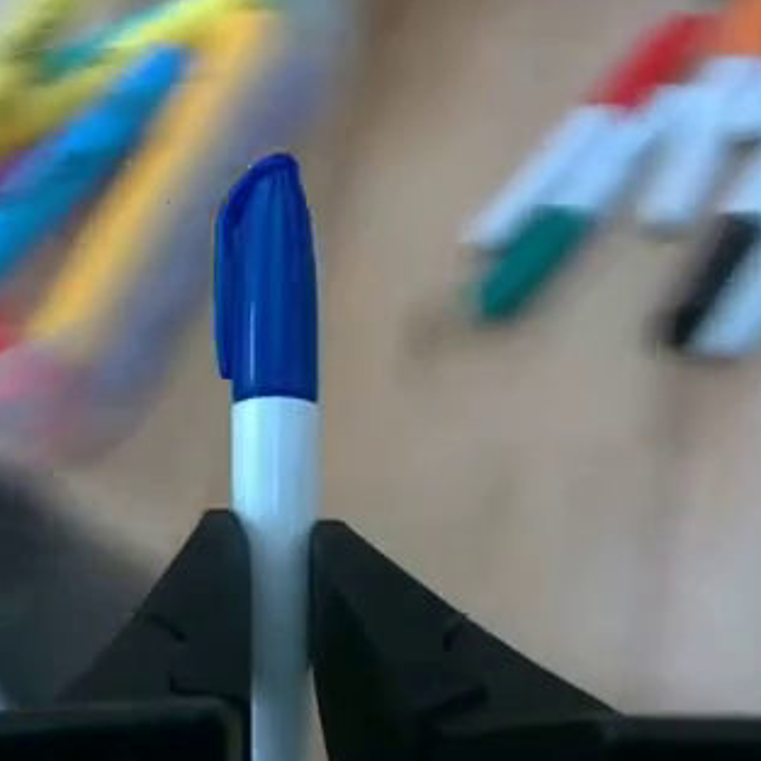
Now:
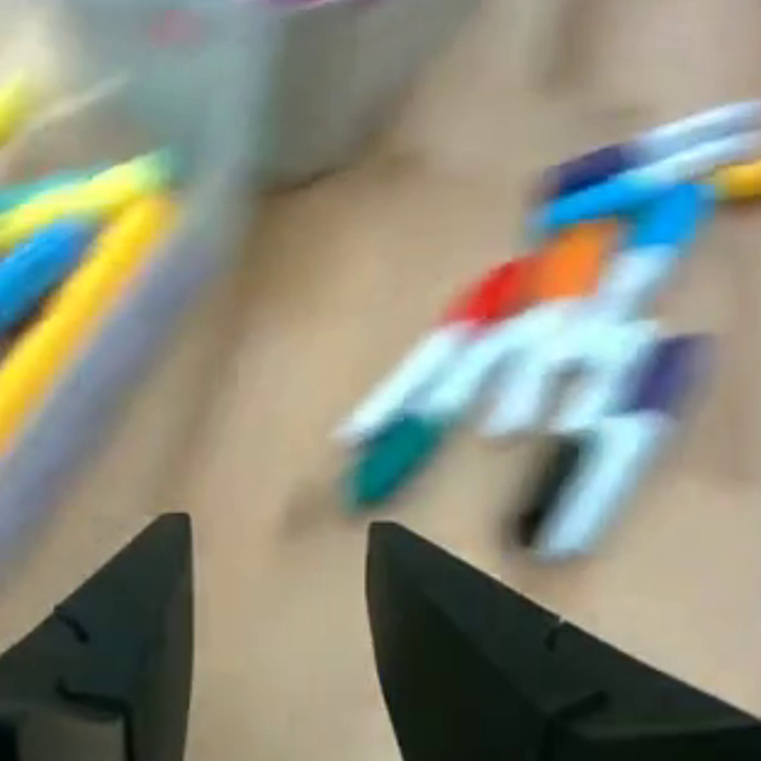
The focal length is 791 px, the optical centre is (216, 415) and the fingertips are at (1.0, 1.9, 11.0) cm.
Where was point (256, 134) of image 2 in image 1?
out of view
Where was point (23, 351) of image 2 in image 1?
[135, 187]
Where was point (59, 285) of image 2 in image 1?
[167, 114]
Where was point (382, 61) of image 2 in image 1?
out of view
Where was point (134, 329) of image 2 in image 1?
[247, 152]
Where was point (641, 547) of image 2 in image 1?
out of view
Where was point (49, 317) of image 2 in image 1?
[159, 148]
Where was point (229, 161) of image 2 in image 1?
out of view
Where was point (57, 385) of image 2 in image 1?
[172, 216]
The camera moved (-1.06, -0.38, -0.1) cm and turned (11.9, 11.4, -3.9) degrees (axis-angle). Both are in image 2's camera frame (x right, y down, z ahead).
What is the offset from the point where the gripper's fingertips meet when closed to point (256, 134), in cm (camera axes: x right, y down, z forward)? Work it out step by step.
Same point in image 1: out of view, so can't triangulate
Depth by eye ≈ 27.2 cm
Right of the camera = (x - centre x) · depth / focal length = (256 - 216) · 27.2 / 791 = 1.4 cm
Down from the camera = (y - centre y) · depth / focal length = (134 - 415) · 27.2 / 791 = -9.7 cm
Offset = (right, down, depth) - fingertips = (1.4, -9.7, 27.2) - (1.0, 1.9, 11.0) = (0.4, -11.6, 16.2) cm
Would closing now pinch that exact spot? no
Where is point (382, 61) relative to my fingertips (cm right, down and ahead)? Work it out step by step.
Same point in image 1: out of view, so can't triangulate
Depth by eye ≈ 27.5 cm
Right of the camera = (x - centre x) · depth / focal length = (382 - 216) · 27.5 / 791 = 5.8 cm
Down from the camera = (y - centre y) · depth / focal length = (61 - 415) · 27.5 / 791 = -12.3 cm
Offset = (right, down, depth) - fingertips = (5.8, -12.3, 27.5) - (1.0, 1.9, 11.0) = (4.8, -14.2, 16.5) cm
Would closing now pinch that exact spot? no
